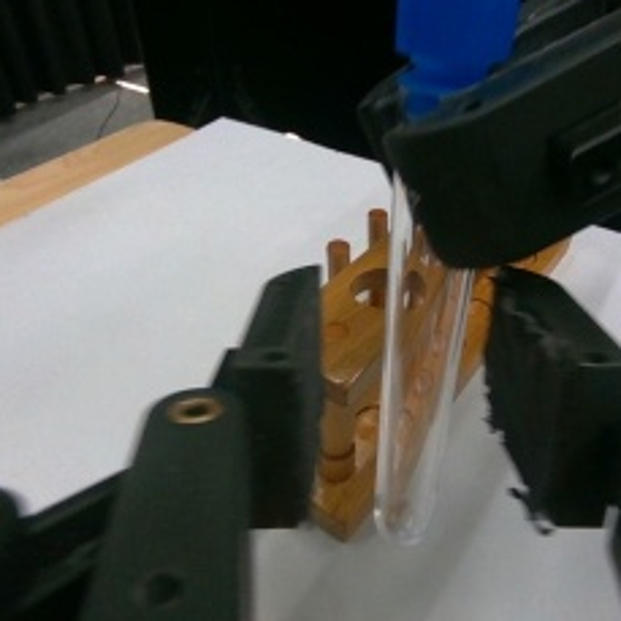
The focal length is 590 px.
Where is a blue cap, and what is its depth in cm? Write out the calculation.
Position in the image: (459, 6)
Edge pixels: (397, 43), (511, 43)
Span in the image = 511 − 397 = 114 px
Actual span ≈ 1.6 cm
Depth = focal length × actual span ÷ span in the image = 590 × 1.6 ÷ 114 = 8.3 cm
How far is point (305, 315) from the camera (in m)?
0.090
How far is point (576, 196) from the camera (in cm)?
7.9
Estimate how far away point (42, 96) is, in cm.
218.3
